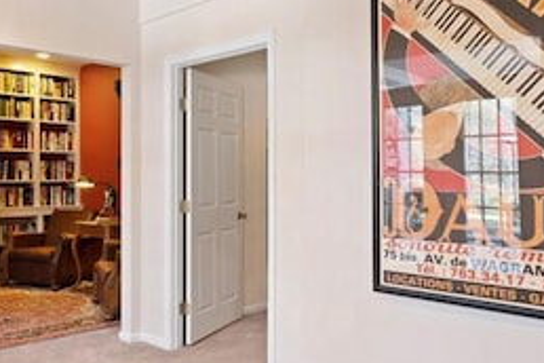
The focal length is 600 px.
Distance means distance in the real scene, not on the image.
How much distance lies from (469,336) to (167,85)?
259cm

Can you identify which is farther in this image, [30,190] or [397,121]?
[30,190]

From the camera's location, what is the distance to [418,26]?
2649 mm

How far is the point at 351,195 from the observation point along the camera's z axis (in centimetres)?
293

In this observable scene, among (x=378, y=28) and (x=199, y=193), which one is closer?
(x=378, y=28)

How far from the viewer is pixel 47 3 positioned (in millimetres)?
3782

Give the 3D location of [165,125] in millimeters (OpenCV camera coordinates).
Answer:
(-773, -396, 4205)

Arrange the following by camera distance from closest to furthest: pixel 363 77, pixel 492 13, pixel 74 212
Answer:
pixel 492 13 < pixel 363 77 < pixel 74 212

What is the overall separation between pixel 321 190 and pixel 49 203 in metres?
4.80

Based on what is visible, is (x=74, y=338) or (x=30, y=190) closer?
(x=74, y=338)

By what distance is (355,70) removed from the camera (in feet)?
9.52

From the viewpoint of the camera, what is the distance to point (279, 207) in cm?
345

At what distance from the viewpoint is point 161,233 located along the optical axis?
425 centimetres

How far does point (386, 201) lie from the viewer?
276cm

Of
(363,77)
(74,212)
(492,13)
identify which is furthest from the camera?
(74,212)

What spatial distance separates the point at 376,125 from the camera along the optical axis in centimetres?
280

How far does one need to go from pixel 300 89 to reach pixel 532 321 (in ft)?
5.29

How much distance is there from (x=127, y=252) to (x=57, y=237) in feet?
7.34

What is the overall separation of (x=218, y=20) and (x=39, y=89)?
3.73 metres

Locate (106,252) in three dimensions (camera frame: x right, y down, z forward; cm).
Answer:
(-150, 63, 526)

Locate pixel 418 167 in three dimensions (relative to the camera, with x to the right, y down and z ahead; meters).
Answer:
(0.61, -0.06, 2.66)

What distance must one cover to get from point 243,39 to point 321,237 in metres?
1.35

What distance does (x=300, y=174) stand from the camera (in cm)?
332
